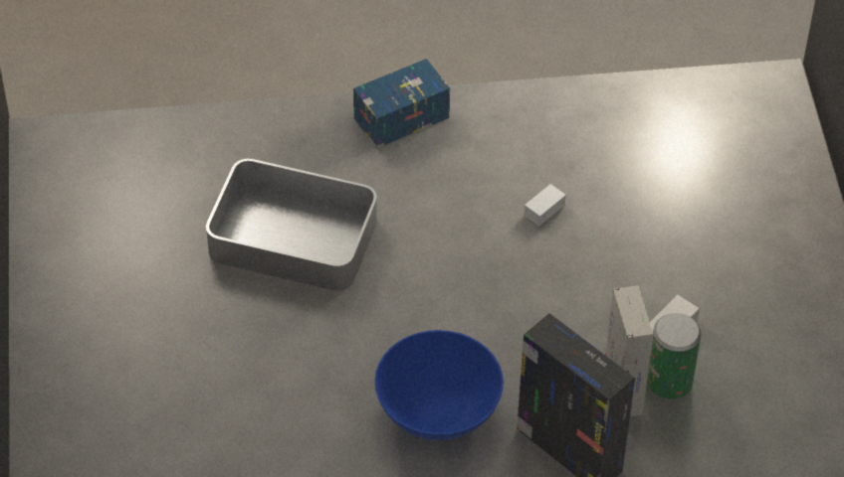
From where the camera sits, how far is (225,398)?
3318 mm

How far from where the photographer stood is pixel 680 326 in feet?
10.68

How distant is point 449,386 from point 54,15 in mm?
1681

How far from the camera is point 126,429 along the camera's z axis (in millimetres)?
3283

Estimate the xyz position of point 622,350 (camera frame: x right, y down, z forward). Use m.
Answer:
(0.272, 0.152, 3.202)

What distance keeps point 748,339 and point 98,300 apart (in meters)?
0.94

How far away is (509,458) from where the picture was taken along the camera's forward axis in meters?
3.26

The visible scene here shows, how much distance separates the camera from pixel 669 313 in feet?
11.11

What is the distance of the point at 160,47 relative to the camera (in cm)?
462.4

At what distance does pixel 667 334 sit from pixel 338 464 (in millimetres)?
487

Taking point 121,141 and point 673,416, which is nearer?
point 673,416

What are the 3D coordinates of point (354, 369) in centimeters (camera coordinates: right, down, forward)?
(-9.6, 18.6, 335.4)

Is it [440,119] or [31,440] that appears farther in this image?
[440,119]

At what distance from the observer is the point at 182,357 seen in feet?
11.04

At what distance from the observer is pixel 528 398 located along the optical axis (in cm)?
321.2

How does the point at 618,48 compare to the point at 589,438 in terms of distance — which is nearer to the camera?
the point at 589,438

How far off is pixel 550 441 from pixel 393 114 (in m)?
0.62

